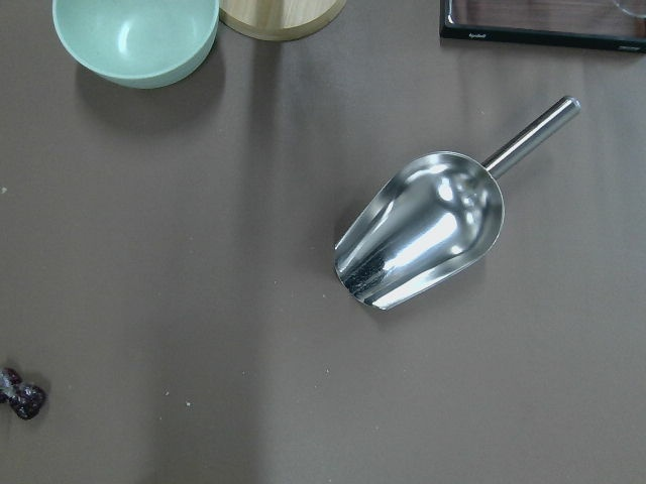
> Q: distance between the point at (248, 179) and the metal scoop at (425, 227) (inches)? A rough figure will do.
6in or so.
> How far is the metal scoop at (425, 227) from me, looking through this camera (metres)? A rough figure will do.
0.39m, roughly.
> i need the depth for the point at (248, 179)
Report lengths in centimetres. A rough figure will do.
42cm or so.
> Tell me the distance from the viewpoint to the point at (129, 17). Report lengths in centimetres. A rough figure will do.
I'd estimate 43cm.
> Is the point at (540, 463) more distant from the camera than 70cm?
nope
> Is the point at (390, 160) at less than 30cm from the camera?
nope
